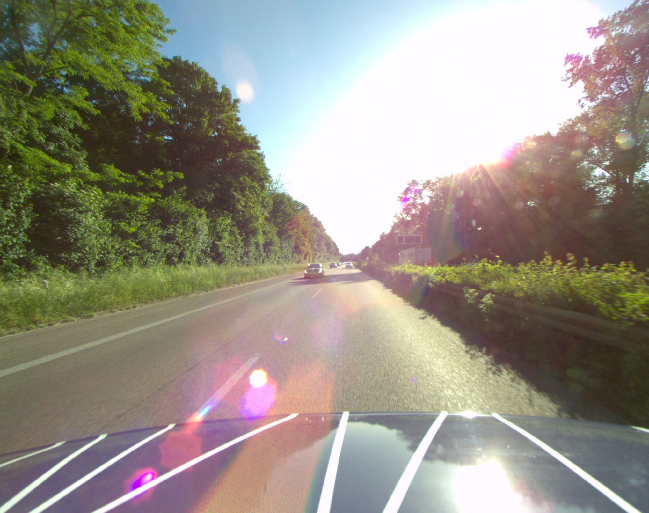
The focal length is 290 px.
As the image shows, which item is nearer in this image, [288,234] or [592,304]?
[592,304]

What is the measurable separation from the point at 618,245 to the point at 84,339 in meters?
30.0

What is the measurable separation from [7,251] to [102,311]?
481cm

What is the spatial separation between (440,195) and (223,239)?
186 feet

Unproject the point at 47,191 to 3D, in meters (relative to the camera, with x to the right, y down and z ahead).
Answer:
(-12.14, -2.81, 13.96)

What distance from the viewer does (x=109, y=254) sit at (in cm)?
1609

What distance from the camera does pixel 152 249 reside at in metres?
18.9

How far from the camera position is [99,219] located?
15.9 metres

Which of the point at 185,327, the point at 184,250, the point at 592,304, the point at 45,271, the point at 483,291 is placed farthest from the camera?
the point at 184,250

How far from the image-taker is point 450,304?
8517mm

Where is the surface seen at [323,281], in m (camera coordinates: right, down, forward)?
(0.03, 2.11, 24.20)

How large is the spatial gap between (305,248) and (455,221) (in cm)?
3318

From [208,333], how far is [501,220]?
39.1 metres

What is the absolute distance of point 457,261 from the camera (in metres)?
48.8

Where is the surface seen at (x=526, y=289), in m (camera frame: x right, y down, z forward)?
(3.80, 0.61, 5.13)

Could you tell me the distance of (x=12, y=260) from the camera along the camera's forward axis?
11748mm

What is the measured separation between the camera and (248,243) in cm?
3457

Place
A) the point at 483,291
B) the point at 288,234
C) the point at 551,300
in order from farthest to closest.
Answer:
the point at 288,234
the point at 483,291
the point at 551,300

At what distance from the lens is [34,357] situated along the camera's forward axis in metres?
6.00

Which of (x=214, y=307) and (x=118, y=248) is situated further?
(x=118, y=248)

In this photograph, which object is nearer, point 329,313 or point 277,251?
point 329,313

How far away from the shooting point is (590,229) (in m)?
22.4

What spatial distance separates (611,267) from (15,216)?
33.6 m
